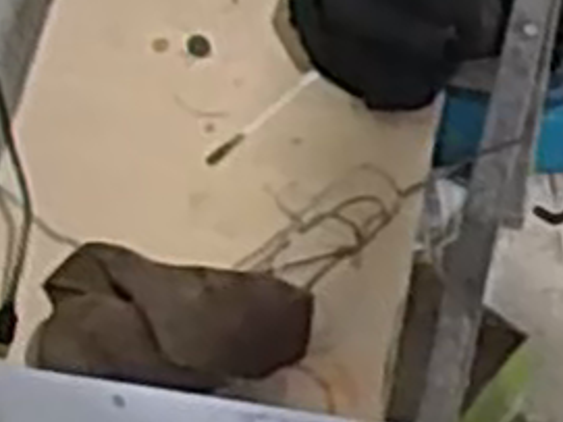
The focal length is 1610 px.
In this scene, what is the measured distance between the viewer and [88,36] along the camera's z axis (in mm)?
849

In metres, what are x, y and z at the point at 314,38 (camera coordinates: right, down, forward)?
(0.017, -0.088, 0.819)

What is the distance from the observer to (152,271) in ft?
2.47

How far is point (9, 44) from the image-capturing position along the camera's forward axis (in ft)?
3.96

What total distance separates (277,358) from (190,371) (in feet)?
0.14

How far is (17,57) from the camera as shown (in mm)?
1206

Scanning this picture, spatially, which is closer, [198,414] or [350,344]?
[198,414]

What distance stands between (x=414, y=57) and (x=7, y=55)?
0.49 meters

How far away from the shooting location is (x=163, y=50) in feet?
2.75

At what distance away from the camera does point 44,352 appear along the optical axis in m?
0.74

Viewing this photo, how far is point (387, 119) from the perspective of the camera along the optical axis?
2.640 feet

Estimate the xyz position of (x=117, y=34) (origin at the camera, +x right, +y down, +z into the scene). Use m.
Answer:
(-0.086, -0.093, 0.849)

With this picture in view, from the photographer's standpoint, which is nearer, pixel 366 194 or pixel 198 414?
pixel 198 414

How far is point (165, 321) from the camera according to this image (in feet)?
2.39

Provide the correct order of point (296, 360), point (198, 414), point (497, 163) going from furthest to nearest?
1. point (497, 163)
2. point (296, 360)
3. point (198, 414)

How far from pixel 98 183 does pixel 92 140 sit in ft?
0.09

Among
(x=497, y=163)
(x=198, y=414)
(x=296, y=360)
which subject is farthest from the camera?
(x=497, y=163)

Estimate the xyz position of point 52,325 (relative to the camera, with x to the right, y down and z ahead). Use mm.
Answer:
(-105, 52, 752)

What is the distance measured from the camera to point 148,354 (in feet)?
2.37

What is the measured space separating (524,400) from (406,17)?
1.854ft

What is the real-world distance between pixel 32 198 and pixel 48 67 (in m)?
0.08

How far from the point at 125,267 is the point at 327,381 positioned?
4.24 inches

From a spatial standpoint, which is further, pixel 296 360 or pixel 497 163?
pixel 497 163
